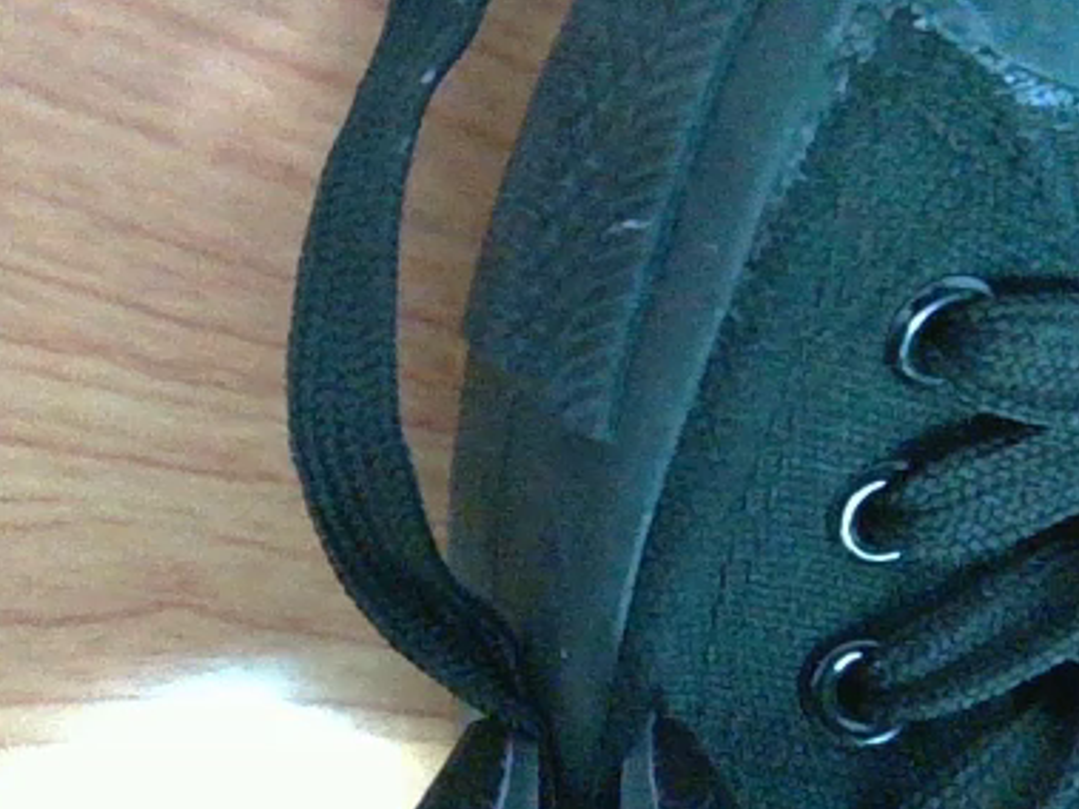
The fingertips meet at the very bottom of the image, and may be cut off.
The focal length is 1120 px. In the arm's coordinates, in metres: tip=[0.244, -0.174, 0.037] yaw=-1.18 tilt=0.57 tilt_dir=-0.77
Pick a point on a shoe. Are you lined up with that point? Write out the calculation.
Shoe: at (997, 172)
Where the gripper would land: (448, 657)
Offset right in the picture ≈ 0.024 m
Offset up in the picture ≈ 0.052 m
Picture right, in the arm's axes = (cos(yaw), sin(yaw)) = (cos(-1.18), sin(-1.18)) = (0.381, -0.925)
Picture up, in the arm's axes = (-sin(yaw), cos(yaw)) = (0.925, 0.381)
Move = offset right * picture right + offset up * picture up = 0.024 * (0.381, -0.925) + 0.052 * (0.925, 0.381) = (0.057, -0.002) m
New position = tip + move = (0.244, -0.174) + (0.057, -0.002) = (0.301, -0.176) m
Length of the move = sqrt(0.057^2 + (-0.002)^2) = 0.057 m
Lined up (within 0.02 m)? 0.057 >= 0.02, so no
